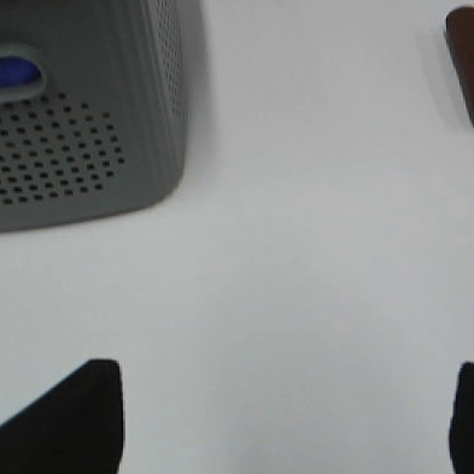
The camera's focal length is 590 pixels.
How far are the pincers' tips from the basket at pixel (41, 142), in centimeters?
33.0 centimeters

